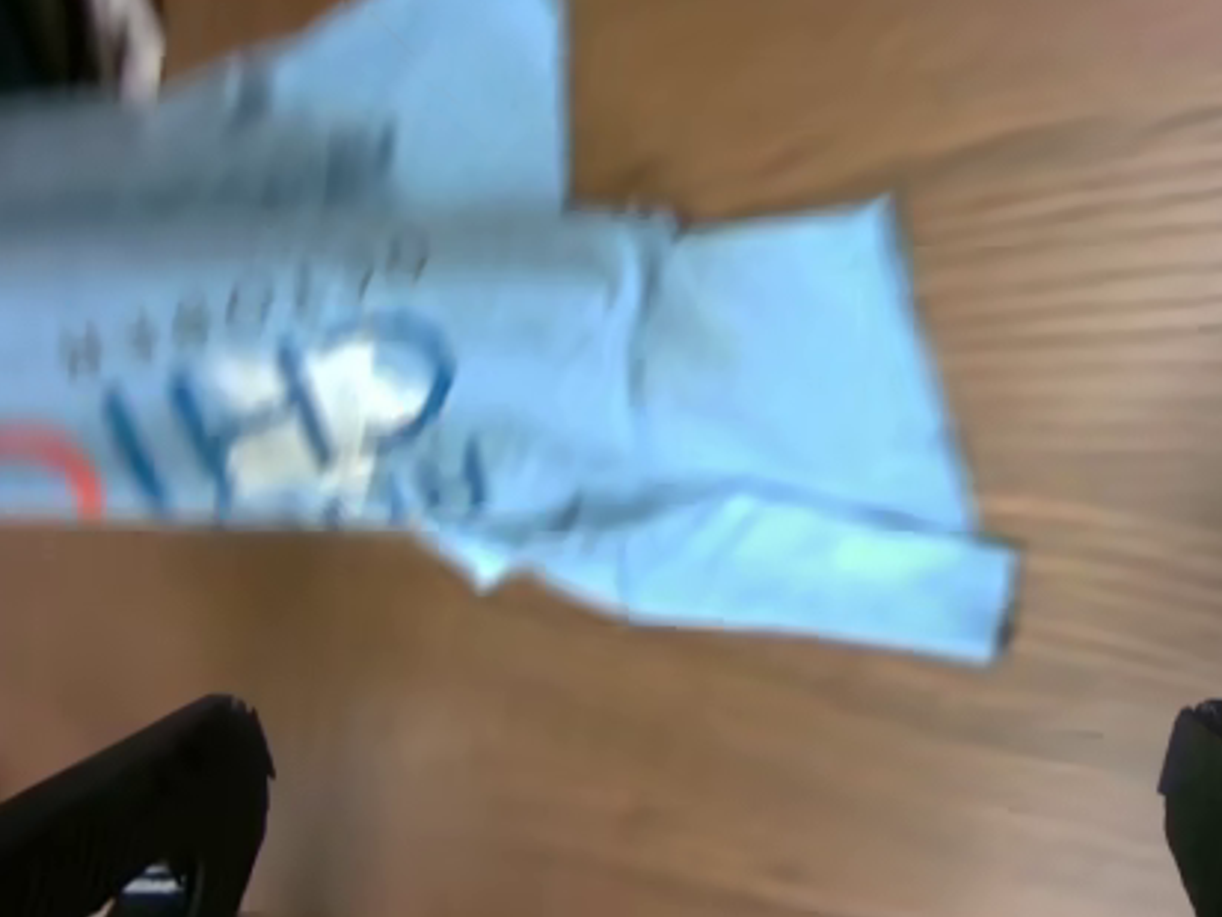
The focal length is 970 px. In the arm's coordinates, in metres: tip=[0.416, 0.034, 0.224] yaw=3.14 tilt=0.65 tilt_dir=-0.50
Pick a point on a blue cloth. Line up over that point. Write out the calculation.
Blue cloth: at (674, 461)
Going straight down, the gripper lands at: (1155, 428)
Error right in the picture ≈ -0.181 m
Error up in the picture ≈ -0.031 m
Picture right, in the arm's axes = (cos(yaw), sin(yaw)) = (cos(3.14), sin(3.14)) = (-1.000, 0.002)
Picture up, in the arm's axes = (-sin(yaw), cos(yaw)) = (-0.002, -1.000)
Move = error right * picture right + error up * picture up = -0.181 * (-1.000, 0.002) + (-0.031) * (-0.002, -1.000) = (0.181, 0.031) m
Target = tip + move = (0.416, 0.034) + (0.181, 0.031) = (0.597, 0.065) m
Distance to move = sqrt(0.181^2 + 0.031^2) = 0.184 m
Lined up before moving (within 0.02 m)? 0.184 >= 0.02, so no
